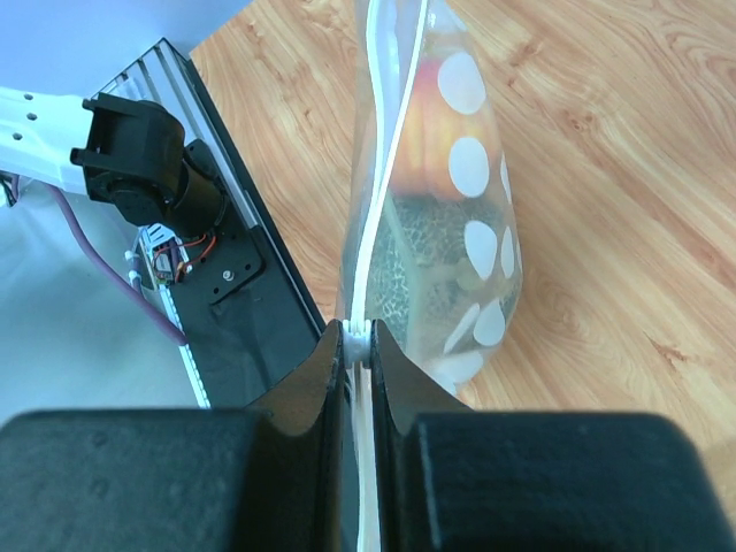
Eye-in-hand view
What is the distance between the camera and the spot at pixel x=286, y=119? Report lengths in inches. It's roughly 19.0 in from the lens.
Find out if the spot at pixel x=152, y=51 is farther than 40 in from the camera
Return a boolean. False
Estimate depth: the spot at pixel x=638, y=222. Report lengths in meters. About 0.326 m.
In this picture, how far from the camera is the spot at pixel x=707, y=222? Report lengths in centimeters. Approximately 31.0 cm.
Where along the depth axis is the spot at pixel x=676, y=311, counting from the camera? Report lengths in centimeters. Close to 30.0 cm.
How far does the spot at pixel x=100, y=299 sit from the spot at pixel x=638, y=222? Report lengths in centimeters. They're about 53.3 cm apart.
